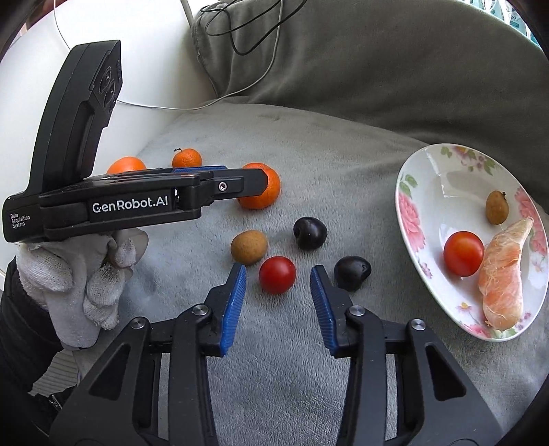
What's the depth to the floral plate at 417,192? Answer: 13.7 cm
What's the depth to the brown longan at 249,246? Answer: 14.5 cm
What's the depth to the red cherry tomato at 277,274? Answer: 12.8 cm
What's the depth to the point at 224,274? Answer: 15.3 cm
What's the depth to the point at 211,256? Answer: 16.6 cm
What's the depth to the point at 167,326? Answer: 6.8 cm
